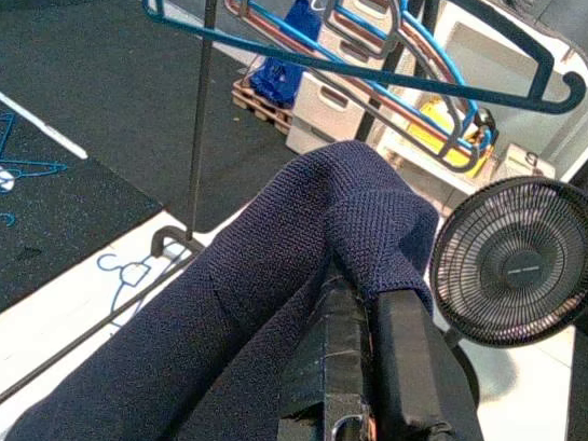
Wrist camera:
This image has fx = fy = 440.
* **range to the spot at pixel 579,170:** 1.249 m
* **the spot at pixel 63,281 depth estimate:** 0.957 m
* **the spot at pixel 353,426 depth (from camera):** 0.060 m
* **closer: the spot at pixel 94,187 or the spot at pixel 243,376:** The spot at pixel 243,376
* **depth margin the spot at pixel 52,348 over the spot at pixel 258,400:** 0.752 m
